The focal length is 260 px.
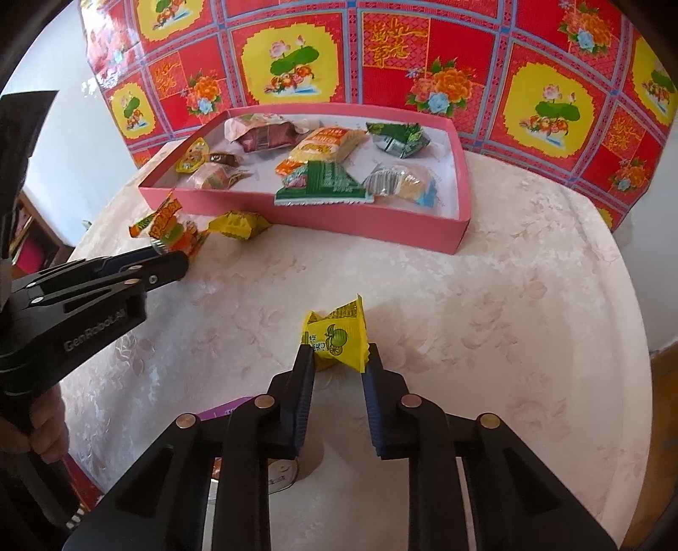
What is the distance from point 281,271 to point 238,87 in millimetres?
257

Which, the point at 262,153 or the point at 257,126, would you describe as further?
the point at 262,153

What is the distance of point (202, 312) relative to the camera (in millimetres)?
146

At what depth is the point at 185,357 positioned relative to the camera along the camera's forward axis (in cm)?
13.0

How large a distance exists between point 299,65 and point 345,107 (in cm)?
7.3

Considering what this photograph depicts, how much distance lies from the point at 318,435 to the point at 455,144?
244 mm

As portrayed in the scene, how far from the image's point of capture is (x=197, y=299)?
5.93 inches

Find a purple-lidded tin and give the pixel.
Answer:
(271, 466)

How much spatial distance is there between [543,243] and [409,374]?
0.159 m

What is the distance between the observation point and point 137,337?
136mm

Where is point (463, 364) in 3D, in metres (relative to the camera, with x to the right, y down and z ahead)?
(0.066, 0.043, 0.124)

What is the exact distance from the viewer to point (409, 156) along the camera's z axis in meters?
0.221

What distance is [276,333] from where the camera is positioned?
138 mm

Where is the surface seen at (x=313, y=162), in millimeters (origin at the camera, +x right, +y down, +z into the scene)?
(-16, -72, 142)

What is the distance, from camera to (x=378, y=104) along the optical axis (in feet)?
0.757

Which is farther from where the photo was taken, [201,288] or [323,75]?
[323,75]

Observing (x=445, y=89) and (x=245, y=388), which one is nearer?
(x=245, y=388)

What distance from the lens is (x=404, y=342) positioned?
0.435 ft

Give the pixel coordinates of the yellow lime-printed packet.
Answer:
[337, 339]
